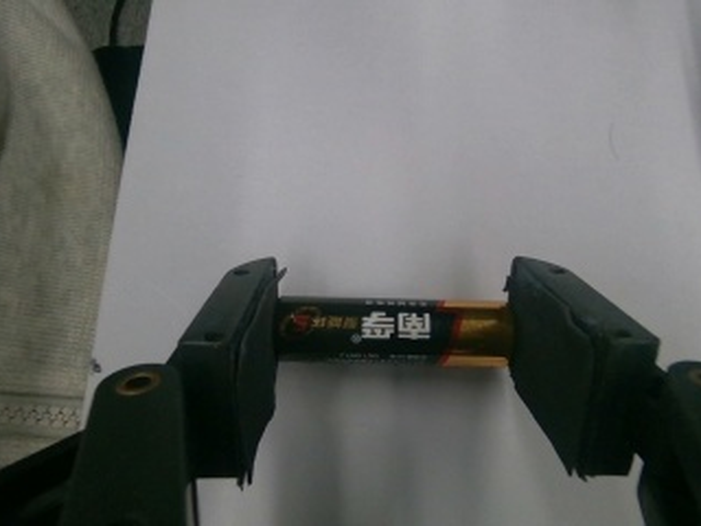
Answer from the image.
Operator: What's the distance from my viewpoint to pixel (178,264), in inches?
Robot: I'd say 4.8 in.
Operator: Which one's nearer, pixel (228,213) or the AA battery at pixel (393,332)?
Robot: The AA battery at pixel (393,332), I think.
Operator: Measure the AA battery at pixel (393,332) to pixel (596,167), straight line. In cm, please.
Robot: Straight line: 7.4 cm.
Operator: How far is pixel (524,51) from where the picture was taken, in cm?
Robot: The camera is 13.6 cm from pixel (524,51).
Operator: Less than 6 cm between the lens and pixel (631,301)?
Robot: no
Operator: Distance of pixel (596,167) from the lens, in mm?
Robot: 127 mm, roughly.
